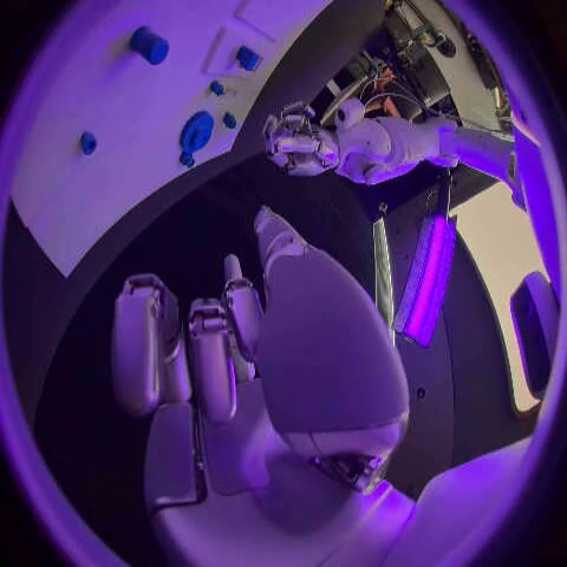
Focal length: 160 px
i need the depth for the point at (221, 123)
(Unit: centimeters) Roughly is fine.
It's roughly 22 centimeters from the lens.
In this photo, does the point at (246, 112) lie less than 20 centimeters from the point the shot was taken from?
No
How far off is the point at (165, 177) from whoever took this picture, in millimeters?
206 millimeters.
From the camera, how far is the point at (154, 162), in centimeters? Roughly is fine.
Approximately 16 centimeters.
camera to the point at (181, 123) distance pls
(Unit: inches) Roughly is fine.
Around 6 inches.
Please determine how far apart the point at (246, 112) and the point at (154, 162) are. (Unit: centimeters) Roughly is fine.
Estimated: 21 centimeters.
